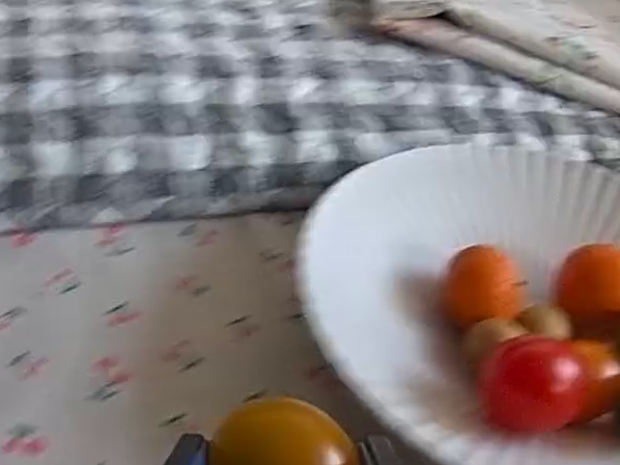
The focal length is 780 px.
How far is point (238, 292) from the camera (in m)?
0.33
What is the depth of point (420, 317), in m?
0.31
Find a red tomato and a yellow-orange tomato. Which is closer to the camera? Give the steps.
Red tomato: at (529, 378), depth ~ 24.8 cm
Yellow-orange tomato: at (482, 279), depth ~ 29.9 cm
Compare the depths: 24.8 < 29.9
Answer: red tomato
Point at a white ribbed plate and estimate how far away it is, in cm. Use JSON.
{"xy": [378, 237], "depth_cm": 32.6}
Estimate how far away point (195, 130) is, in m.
0.36
